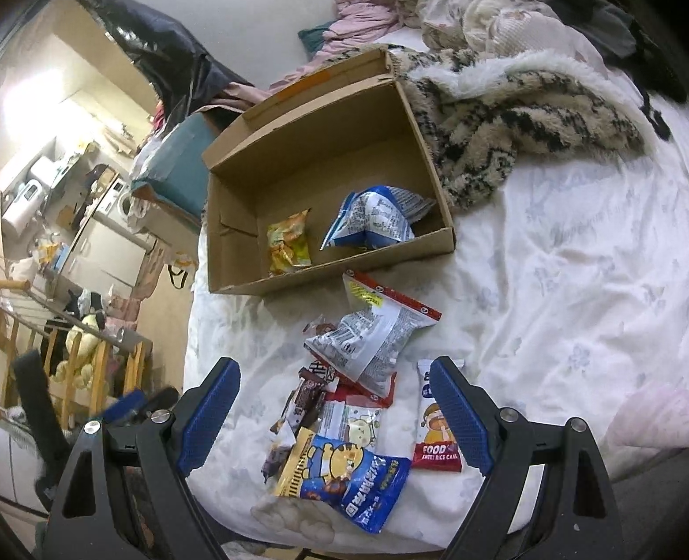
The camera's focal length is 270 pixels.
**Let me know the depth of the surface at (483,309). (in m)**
It's roughly 0.234m from the lens.

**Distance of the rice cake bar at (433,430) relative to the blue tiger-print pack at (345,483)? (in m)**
I get 0.086m.

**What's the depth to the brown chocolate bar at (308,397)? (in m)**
Approximately 0.257m.

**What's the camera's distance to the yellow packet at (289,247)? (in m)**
Depth: 0.335m.

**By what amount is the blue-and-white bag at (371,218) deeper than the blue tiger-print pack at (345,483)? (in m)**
The gap is 0.093m.

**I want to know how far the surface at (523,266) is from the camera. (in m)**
Maybe 0.229m.

